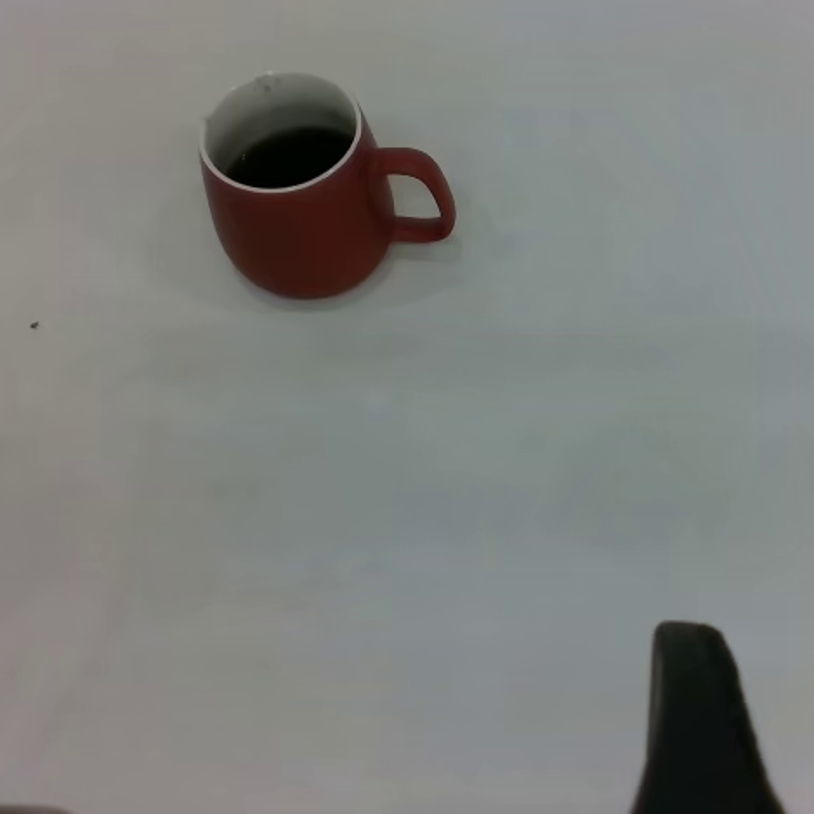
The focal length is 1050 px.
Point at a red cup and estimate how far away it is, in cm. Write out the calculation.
Position in the image: (304, 224)
Opposite edges: (259, 77), (369, 276)
Size in the image = sqrt((369 - 259)**2 + (276 - 77)**2) = 227 px
Physical size ~ 11.5 cm
Distance from the camera = focal length * physical size / size in the image = 1050 * 11.5 / 227 = 53.2 cm
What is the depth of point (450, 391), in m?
0.55
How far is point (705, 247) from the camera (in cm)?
59.4
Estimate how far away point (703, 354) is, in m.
0.56
